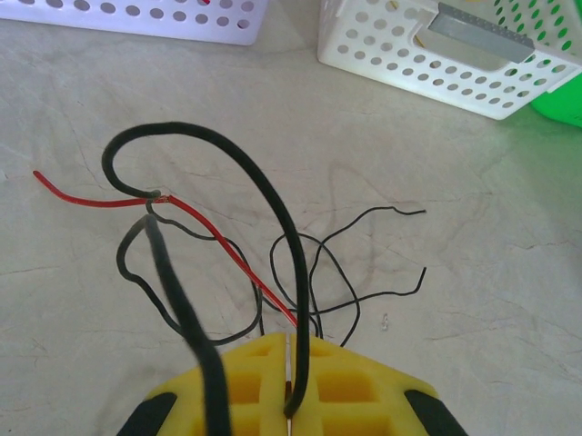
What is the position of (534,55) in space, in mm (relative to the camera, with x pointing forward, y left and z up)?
(254, -178, 117)

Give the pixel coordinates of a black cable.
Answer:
(273, 201)

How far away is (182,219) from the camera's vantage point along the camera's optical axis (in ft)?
0.702

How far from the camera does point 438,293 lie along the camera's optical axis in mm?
247

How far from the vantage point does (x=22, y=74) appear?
21.9cm

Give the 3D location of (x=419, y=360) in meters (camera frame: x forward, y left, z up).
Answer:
(0.225, -0.085, -0.090)

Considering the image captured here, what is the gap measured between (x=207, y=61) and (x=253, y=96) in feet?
0.142

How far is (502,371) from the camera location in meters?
0.239

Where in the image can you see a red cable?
(238, 260)

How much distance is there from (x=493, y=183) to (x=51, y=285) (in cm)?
33.0

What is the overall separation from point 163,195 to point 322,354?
161 mm

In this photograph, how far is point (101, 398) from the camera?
17.0cm

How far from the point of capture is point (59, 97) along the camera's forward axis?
220 mm

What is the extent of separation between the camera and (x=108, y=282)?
190 mm

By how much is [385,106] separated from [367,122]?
0.027 metres

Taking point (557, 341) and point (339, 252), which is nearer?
point (339, 252)

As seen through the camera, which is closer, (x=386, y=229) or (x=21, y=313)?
(x=21, y=313)

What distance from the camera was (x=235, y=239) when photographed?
21.9 cm

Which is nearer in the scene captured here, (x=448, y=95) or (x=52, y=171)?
(x=52, y=171)
